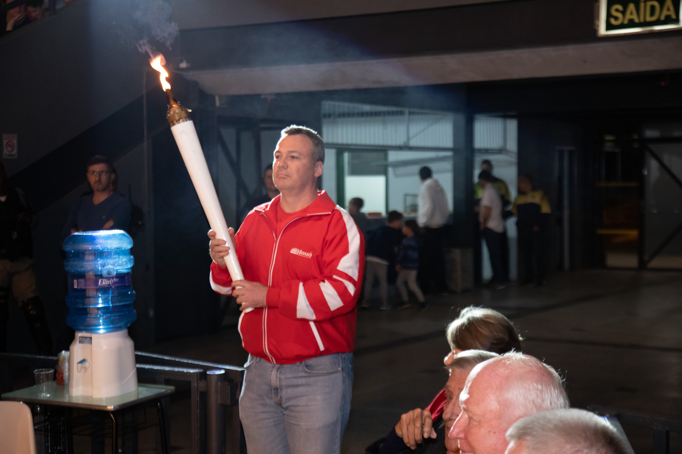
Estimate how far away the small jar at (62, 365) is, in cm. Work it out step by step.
Edge pixels: (64, 350), (62, 385)
Actual size: about 15.5 cm
Size in the image = sqrt((64 - 62)^2 + (385 - 350)^2) = 35 px
Focal length: about 690 px
Depth = focal length * actual size / size in the image = 690 * 15.5 / 35 = 305.6 cm
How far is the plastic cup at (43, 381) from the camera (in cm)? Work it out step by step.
Edge pixels: (42, 368), (42, 398)
Actual size: about 13.5 cm
Size in the image = 398 - 368 = 30 px
Depth = focal length * actual size / size in the image = 690 * 13.5 / 30 = 310.5 cm
